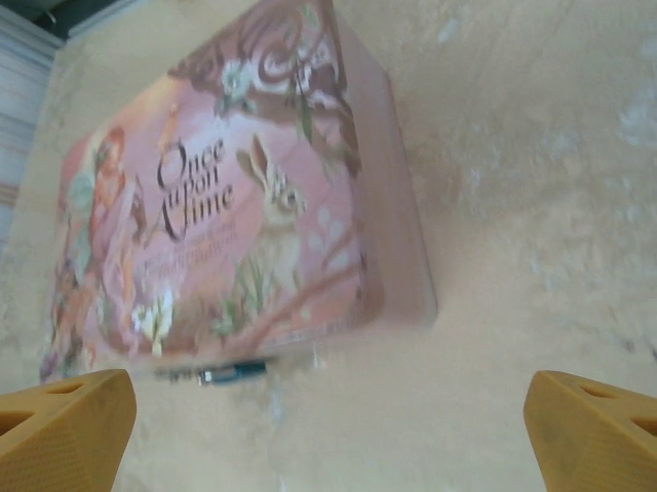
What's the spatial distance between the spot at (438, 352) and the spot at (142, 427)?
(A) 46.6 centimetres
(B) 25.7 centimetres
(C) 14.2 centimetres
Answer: (B)
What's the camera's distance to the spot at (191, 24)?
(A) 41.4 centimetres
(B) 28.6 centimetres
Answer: (A)
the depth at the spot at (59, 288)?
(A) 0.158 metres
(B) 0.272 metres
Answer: (B)
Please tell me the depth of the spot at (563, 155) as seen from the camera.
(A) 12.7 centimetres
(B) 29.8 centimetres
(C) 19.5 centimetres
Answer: (C)
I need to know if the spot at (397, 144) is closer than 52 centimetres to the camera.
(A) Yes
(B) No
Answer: (A)
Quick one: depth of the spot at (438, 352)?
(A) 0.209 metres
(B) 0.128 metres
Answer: (A)
